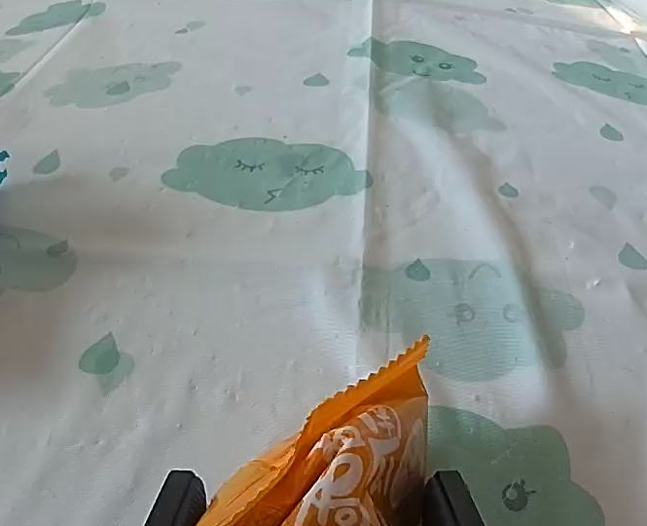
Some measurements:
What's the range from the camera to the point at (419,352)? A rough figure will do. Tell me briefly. 0.13 meters or so.
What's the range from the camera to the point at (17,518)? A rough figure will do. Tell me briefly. 0.12 meters or so.
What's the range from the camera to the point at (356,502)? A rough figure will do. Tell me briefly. 0.09 meters or so.
